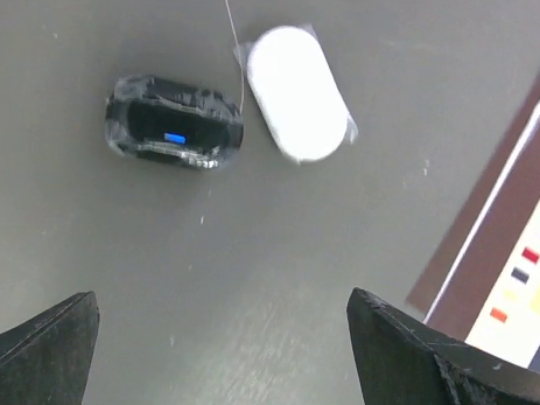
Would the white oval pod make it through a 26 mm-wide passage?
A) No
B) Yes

A

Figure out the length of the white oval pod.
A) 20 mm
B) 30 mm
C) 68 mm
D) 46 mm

C

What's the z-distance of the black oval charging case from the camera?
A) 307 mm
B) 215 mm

B

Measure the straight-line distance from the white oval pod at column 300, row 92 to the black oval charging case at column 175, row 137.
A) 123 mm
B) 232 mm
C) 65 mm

C

